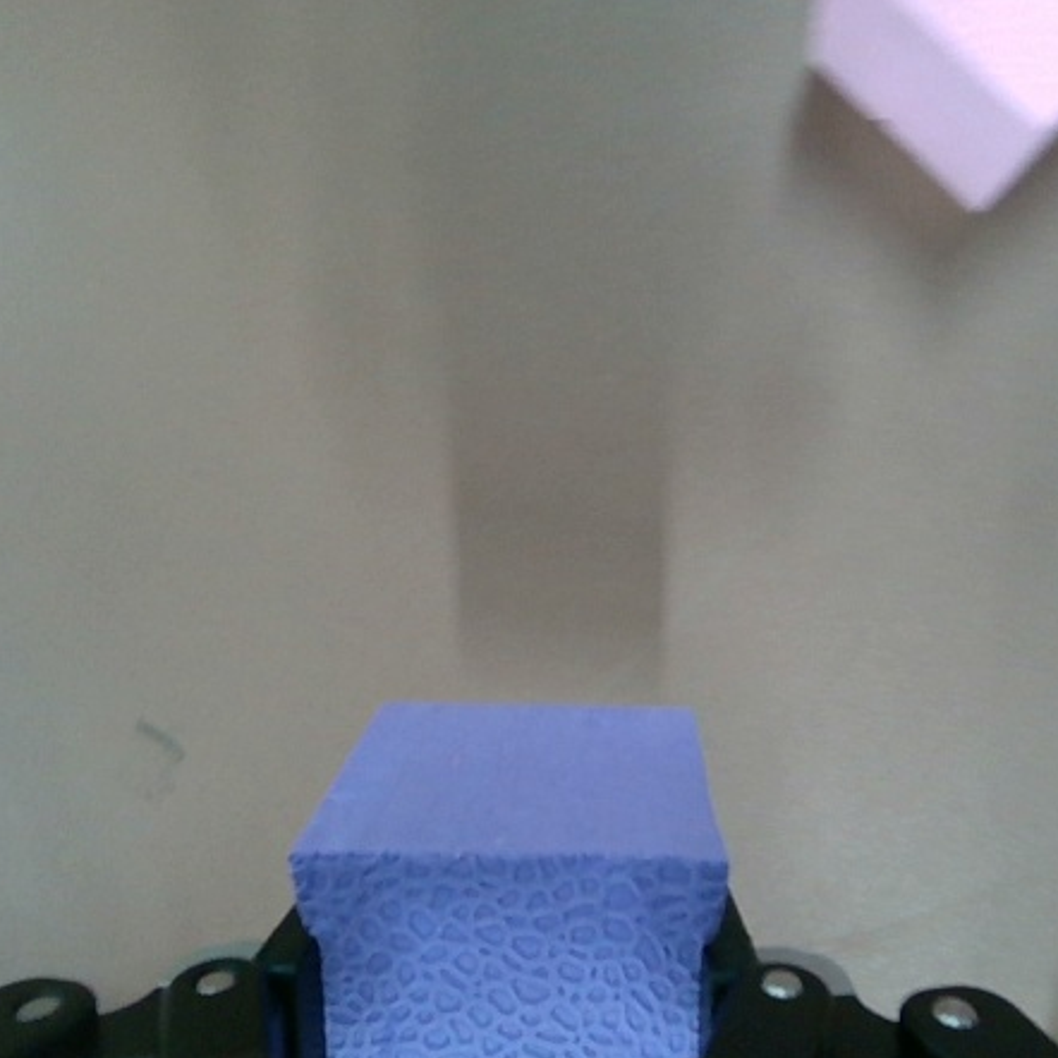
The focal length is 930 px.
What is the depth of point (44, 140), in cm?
29.0
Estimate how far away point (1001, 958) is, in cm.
26.7
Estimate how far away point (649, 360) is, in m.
0.263
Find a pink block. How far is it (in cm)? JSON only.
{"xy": [975, 82], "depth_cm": 18.5}
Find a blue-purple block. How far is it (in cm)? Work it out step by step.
Pixel: (513, 870)
Edge pixels: (307, 925), (716, 925)
Size in the image = 716 - 307 = 409 px
True size ~ 5.7 cm
Distance = focal length * true size / size in the image = 930 * 5.7 / 409 = 13.0 cm
